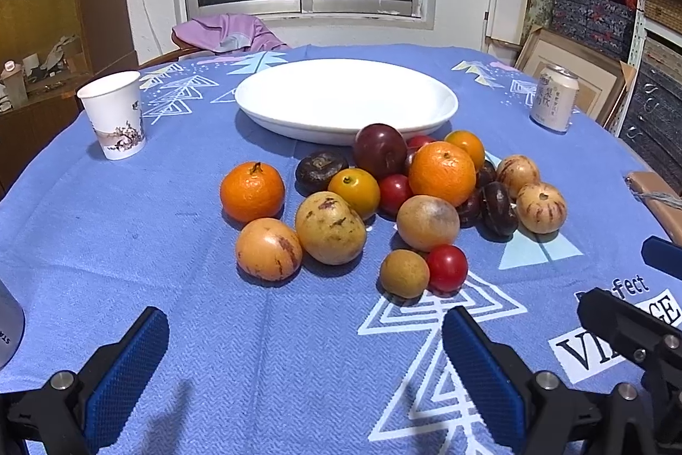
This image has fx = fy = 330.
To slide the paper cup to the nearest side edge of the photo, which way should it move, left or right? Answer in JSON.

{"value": "left"}

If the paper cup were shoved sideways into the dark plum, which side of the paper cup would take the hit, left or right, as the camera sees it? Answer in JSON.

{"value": "right"}

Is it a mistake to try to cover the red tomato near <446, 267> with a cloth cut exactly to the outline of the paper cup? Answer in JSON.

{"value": "no"}

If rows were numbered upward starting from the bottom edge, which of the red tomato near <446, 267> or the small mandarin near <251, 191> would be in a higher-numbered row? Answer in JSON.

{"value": "the small mandarin"}

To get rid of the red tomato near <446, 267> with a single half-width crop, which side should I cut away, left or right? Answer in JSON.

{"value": "right"}

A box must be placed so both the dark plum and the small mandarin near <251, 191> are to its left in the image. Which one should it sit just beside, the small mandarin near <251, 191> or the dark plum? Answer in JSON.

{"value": "the dark plum"}

